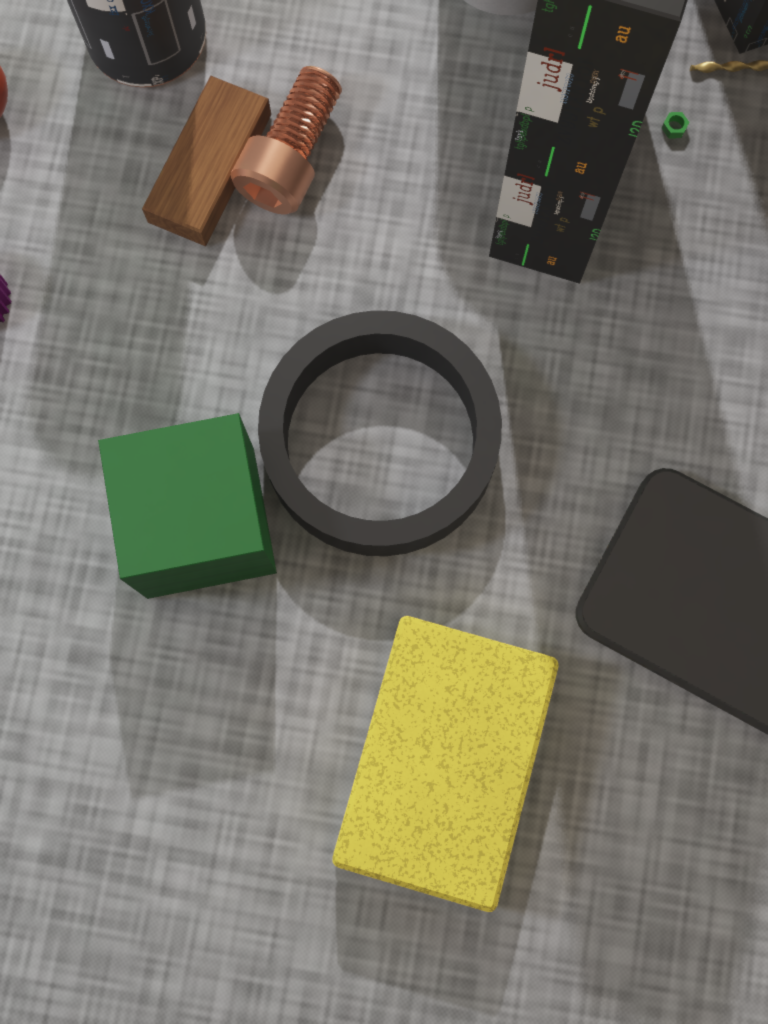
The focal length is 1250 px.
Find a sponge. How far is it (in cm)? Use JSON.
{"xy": [446, 764], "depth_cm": 45.8}
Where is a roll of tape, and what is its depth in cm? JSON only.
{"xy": [368, 341], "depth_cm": 50.3}
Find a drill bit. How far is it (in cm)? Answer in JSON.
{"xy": [730, 66], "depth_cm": 54.2}
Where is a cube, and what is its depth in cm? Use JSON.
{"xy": [186, 507], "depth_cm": 45.2}
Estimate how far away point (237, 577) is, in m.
0.491
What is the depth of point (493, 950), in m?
0.470
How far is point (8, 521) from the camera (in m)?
0.505
